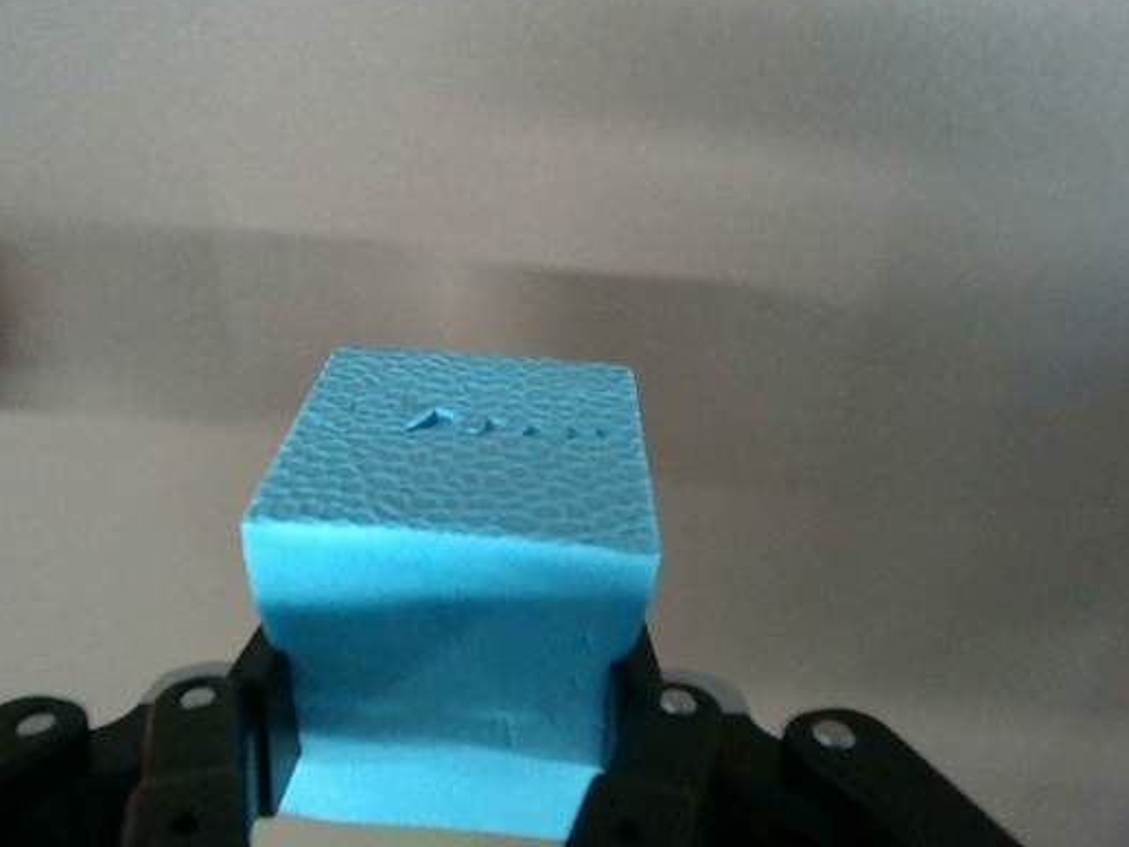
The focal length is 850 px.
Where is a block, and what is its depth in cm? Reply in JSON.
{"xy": [454, 541], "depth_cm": 12.0}
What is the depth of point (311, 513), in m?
0.120
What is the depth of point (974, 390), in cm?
27.2
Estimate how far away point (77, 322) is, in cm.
27.0
